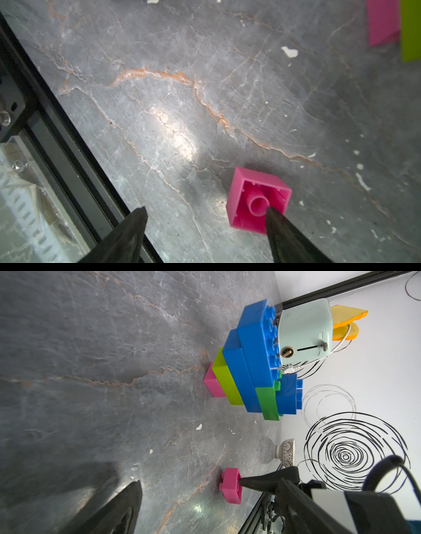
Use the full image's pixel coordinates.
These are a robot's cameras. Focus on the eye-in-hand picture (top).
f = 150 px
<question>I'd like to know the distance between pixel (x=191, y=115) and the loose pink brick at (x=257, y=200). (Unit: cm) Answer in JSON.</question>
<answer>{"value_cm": 7.7}</answer>
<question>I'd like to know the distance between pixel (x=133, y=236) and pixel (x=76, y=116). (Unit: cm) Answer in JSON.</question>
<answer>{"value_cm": 13.4}</answer>
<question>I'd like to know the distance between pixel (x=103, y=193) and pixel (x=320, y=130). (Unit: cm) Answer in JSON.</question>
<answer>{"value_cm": 19.7}</answer>
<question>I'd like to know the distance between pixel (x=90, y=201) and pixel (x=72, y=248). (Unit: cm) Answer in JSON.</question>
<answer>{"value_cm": 5.5}</answer>
